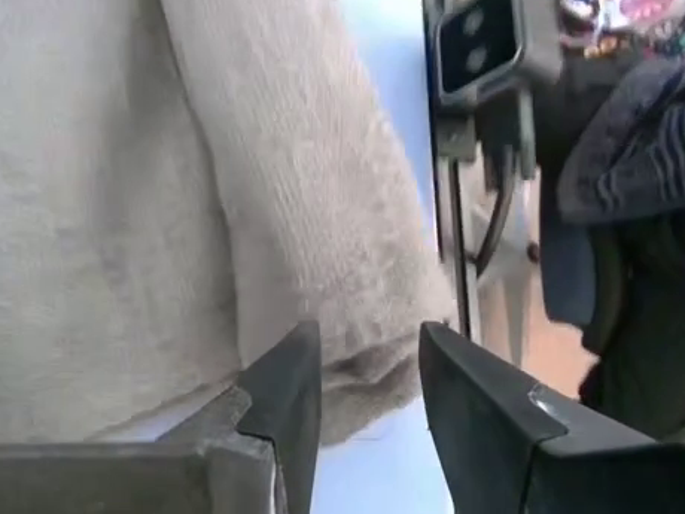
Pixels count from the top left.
Using depth, how far is the point at (60, 61) from the point at (407, 426)?
A) 4 in
B) 2 in
C) 7 in
-> C)
For this image, is the point at (314, 219) less than 3 in away from the camera?
A) Yes
B) No
-> B)
What's the camera depth reading for the point at (437, 78)?
A) 9 in
B) 15 in
-> A)
How far do you reckon the point at (43, 270) is from the point at (325, 499)?
A) 5 in
B) 1 in
C) 9 in
D) 2 in
-> A)
What's the z-distance of the point at (60, 61) from the camera?
A) 10 in
B) 6 in
-> B)
Checking: how far is the point at (407, 426) from my camera right now?
A) 2 in
B) 4 in
C) 8 in
D) 1 in
-> C)
When you look at this picture and think about how far things are from the camera, which would you say is nearer, the point at (43, 270) or the point at (325, 499)?
A) the point at (43, 270)
B) the point at (325, 499)
-> A)
